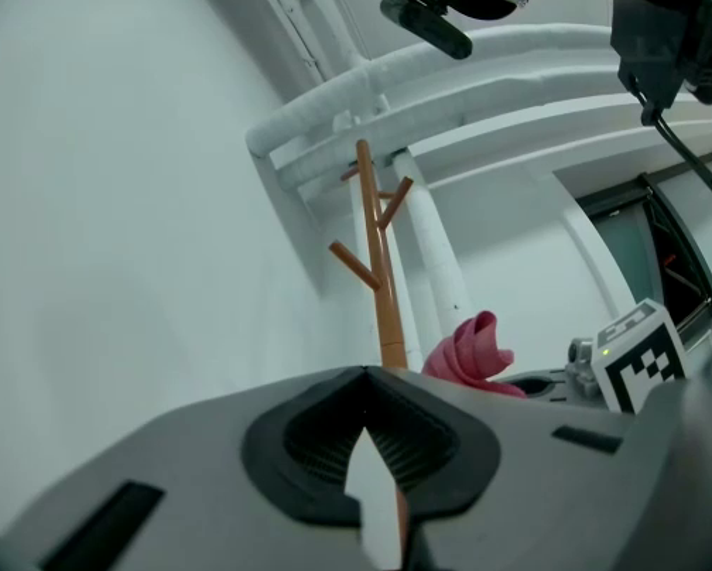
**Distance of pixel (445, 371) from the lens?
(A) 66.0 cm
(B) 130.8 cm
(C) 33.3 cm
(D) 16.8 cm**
(D)

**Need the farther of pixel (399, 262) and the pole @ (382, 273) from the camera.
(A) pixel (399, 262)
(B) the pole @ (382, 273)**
(A)

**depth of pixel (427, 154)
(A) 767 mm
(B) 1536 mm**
(A)

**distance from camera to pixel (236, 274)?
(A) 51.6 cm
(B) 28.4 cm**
(A)

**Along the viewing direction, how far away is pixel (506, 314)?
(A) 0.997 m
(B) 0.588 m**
(B)

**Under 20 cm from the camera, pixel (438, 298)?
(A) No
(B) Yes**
(A)

